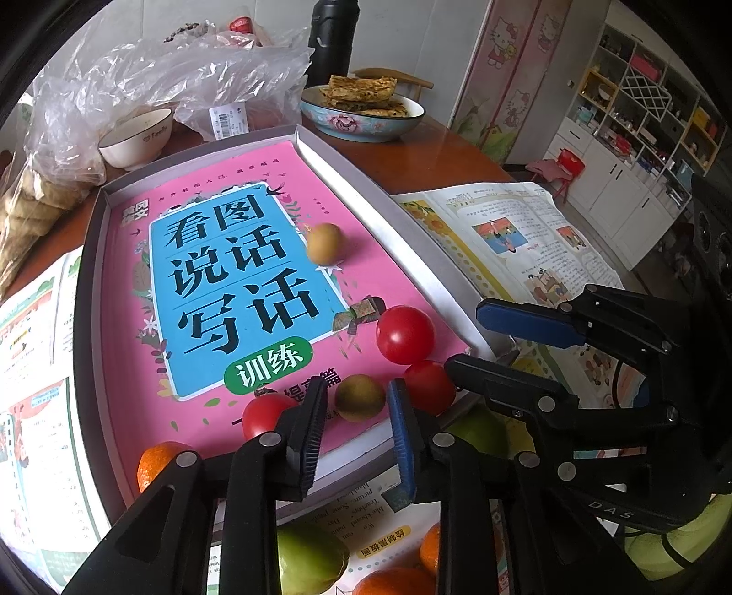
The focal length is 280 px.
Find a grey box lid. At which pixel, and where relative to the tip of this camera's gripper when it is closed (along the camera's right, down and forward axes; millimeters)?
(347, 179), offset (-11, -150, 93)

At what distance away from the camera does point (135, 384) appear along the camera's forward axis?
0.122 m

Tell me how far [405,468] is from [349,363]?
0.273 feet

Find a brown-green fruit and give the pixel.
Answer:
(359, 397)

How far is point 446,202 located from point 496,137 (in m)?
2.034

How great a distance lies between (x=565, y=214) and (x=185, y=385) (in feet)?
9.540

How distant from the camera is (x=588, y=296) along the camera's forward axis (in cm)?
11.8

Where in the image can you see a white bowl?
[137,137]

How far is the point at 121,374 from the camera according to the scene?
12.2 cm

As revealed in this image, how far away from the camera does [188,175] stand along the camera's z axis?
225mm

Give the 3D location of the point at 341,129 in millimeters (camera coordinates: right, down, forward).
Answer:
(-24, -232, 302)

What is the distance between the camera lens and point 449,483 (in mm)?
63

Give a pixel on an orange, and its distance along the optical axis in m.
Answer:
(158,462), 0.081 m

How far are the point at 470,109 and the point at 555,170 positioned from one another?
1292 millimetres

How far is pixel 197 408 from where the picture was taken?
0.125 meters

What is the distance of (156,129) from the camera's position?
0.222m

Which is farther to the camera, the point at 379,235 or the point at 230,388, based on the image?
the point at 379,235

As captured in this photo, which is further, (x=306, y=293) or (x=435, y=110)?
(x=435, y=110)

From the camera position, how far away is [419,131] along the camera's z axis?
39.5cm

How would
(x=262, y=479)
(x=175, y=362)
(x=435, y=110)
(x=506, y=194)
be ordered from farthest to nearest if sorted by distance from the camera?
(x=435, y=110)
(x=506, y=194)
(x=175, y=362)
(x=262, y=479)

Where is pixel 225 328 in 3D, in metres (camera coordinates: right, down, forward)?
(-0.079, 0.009, 0.152)
